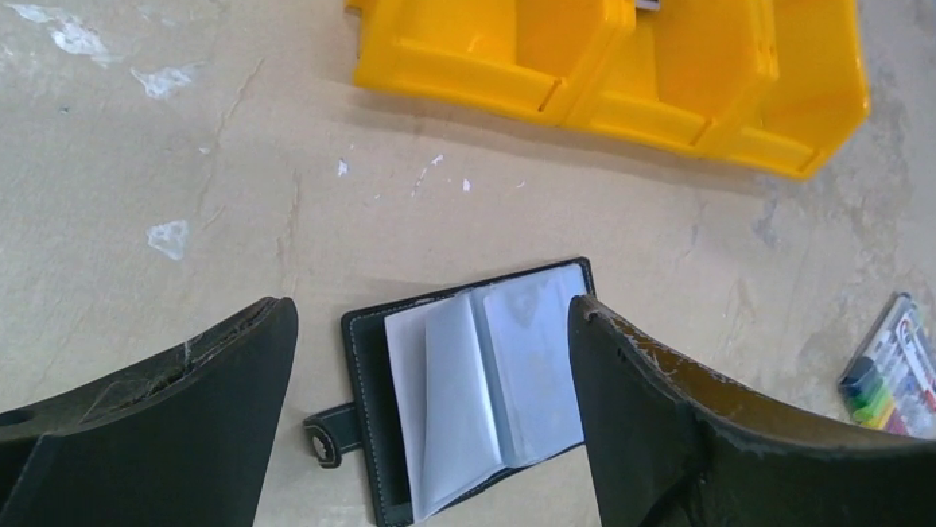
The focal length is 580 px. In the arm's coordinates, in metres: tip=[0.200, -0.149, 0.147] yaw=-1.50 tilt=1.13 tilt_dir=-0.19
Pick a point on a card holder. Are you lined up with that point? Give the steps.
Card holder: at (357, 425)
Going straight down, the gripper lands at: (295, 324)
Gap right in the picture: about 0.032 m
Gap up in the picture: about -0.045 m
Picture right, in the arm's axes = (cos(yaw), sin(yaw)) = (cos(-1.50), sin(-1.50)) = (0.071, -0.997)
Picture up, in the arm's axes = (-sin(yaw), cos(yaw)) = (0.997, 0.071)
Move = gap right * picture right + gap up * picture up = 0.032 * (0.071, -0.997) + (-0.045) * (0.997, 0.071) = (-0.043, -0.035) m
New position = tip + move = (0.200, -0.149) + (-0.043, -0.035) = (0.157, -0.184) m
Distance to move = sqrt((-0.043)^2 + (-0.035)^2) = 0.055 m
Lined up (within 0.02 m)? 0.055 >= 0.02, so no
